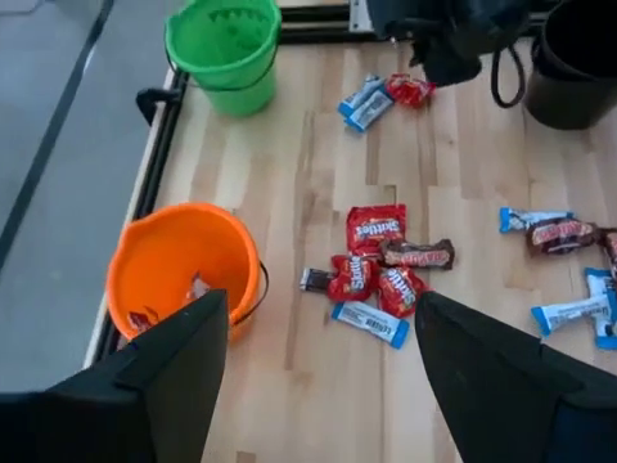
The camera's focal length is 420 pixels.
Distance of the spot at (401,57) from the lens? About 701 mm from the camera.
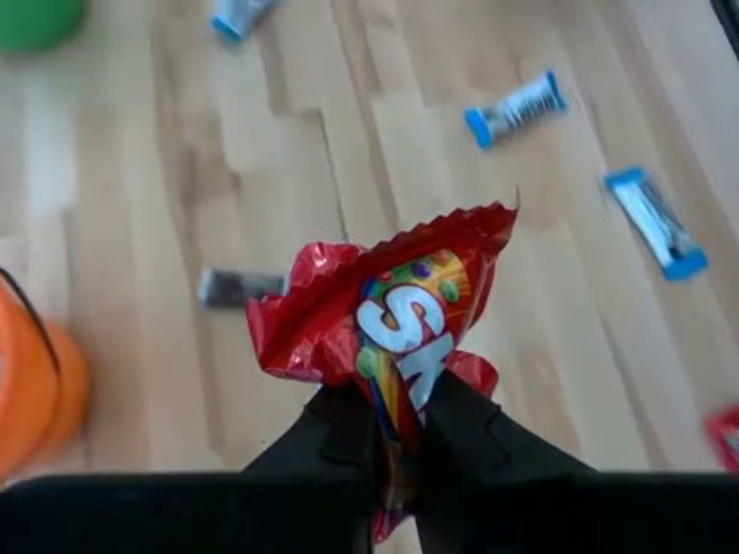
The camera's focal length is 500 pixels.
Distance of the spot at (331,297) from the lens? About 90 mm from the camera.
